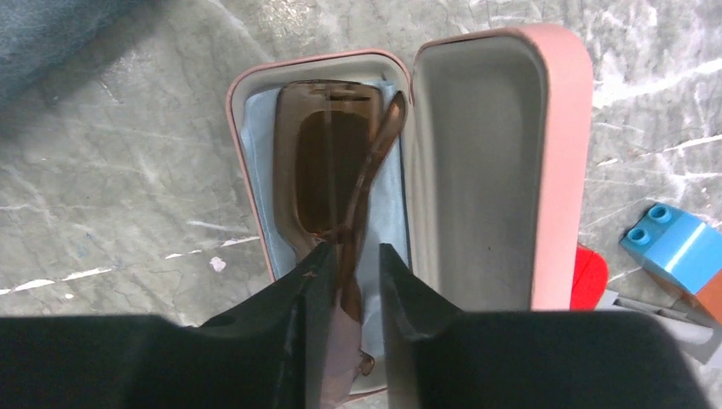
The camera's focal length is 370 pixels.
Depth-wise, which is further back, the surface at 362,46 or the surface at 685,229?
The surface at 685,229.
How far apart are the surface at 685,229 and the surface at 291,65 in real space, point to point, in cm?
21.4 centimeters.
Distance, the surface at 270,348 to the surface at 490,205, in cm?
8.5 centimeters.
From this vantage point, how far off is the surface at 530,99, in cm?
8.6 centimeters.
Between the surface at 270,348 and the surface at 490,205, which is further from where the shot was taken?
The surface at 490,205.
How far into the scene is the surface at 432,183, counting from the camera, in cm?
15.1 centimeters.
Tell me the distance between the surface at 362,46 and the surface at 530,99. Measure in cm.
8.2 centimeters.
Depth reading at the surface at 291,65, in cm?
13.8 centimeters.
